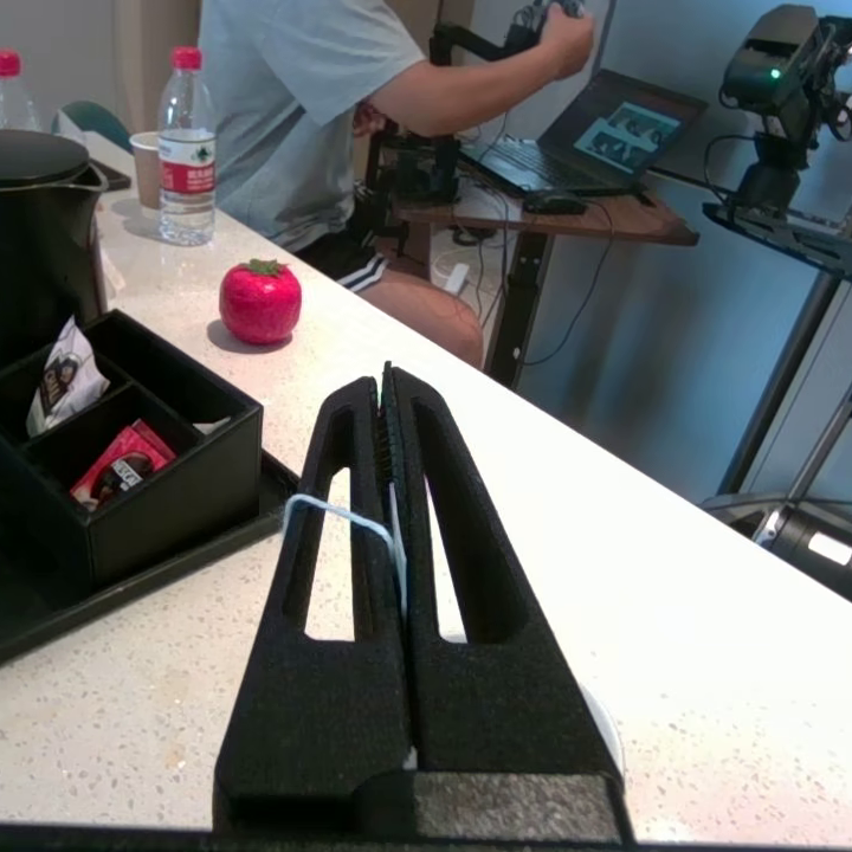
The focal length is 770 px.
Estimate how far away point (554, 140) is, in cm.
157.4
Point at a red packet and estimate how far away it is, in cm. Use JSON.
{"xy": [140, 453], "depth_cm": 46.2}
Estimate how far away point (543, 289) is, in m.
1.865
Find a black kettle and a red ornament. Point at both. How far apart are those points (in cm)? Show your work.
Black kettle: pixel (2, 185), depth ~ 47.1 cm
Red ornament: pixel (260, 288), depth ~ 67.7 cm
Offset across the image ~ 14.7 cm
Depth offset = 67.7 - 47.1 = 20.6 cm
Straight-line distance = sqrt(offset across the image**2 + depth offset**2) = sqrt(14.7**2 + 20.6**2) = 25.3 cm
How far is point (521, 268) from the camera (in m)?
1.521
